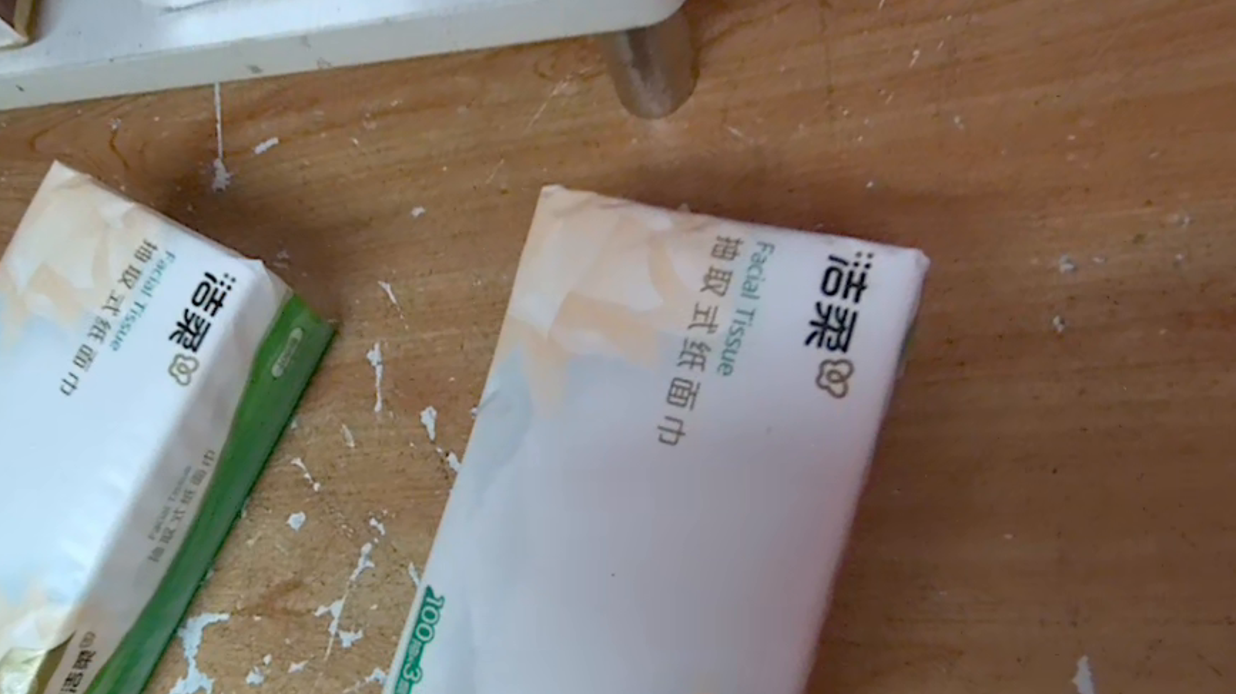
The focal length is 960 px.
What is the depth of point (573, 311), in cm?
22.2
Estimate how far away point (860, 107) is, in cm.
26.8
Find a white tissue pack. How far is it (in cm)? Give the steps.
Location: (598, 670)
Endpoints: (458, 478), (831, 584)
Size in pixels = sqrt((831 - 458)**2 + (584 - 478)**2) = 388 px
Real size ~ 8.4 cm
Distance = focal length * real size / size in pixels = 960 * 8.4 / 388 = 20.8 cm
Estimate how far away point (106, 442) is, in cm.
26.8
